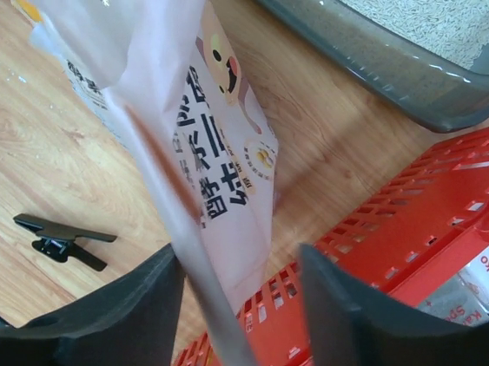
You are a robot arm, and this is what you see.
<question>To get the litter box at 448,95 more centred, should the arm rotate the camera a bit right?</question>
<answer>yes</answer>
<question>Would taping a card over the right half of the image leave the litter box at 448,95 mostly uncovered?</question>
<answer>no</answer>
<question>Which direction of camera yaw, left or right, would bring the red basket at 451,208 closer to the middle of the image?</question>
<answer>right</answer>
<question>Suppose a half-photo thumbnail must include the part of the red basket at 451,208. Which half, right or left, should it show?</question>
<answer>right</answer>
